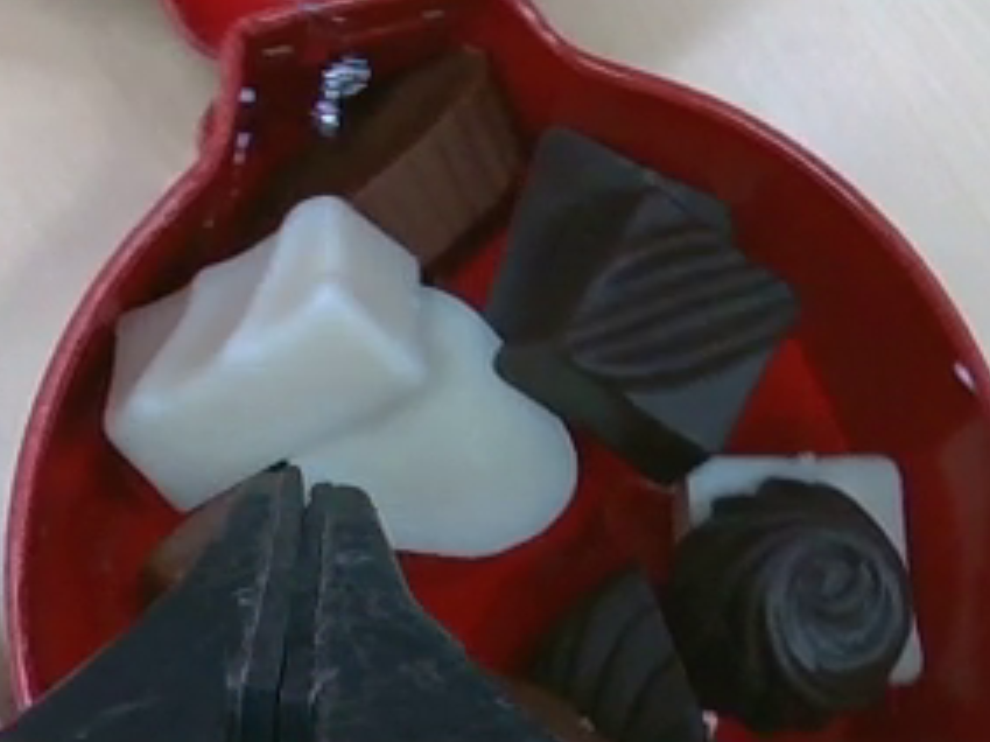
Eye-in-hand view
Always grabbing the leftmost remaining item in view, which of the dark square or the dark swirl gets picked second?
the dark swirl

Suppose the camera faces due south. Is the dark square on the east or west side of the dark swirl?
east

